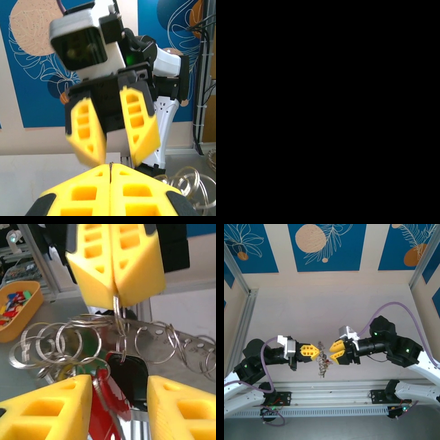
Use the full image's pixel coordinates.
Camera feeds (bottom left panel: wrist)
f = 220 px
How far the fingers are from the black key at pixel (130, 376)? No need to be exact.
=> I estimate 2 cm.
